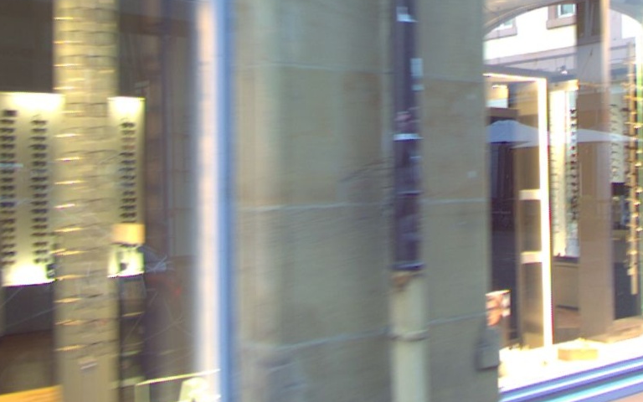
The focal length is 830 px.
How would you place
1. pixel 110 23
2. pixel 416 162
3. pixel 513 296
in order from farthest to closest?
pixel 513 296
pixel 416 162
pixel 110 23

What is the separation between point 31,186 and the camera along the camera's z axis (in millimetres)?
8130

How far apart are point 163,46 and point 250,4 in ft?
1.25

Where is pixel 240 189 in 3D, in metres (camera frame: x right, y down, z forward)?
(-0.27, -0.04, 2.80)

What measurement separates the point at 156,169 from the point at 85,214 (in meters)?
0.30

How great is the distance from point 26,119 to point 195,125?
18.4 feet

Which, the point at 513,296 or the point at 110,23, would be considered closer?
the point at 110,23

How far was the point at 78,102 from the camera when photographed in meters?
2.80

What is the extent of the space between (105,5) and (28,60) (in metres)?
5.43

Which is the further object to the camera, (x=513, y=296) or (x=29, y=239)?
(x=513, y=296)

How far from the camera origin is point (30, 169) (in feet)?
26.8

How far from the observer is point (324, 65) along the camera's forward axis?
2760 millimetres

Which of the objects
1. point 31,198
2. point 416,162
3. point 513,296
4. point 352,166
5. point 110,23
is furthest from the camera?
point 513,296

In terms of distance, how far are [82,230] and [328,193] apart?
2.70ft

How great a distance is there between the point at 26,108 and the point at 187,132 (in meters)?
5.70

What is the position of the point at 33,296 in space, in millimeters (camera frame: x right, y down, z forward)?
(-2726, 861, 7979)

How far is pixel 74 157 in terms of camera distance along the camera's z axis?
9.30 ft

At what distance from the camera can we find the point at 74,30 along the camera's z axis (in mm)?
2830

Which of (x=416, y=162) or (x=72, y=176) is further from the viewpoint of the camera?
(x=416, y=162)

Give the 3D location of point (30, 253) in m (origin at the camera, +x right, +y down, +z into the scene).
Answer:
(-2.82, 0.48, 8.18)

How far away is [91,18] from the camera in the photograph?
285 cm

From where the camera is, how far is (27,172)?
7984 mm

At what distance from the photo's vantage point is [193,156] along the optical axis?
9.93ft
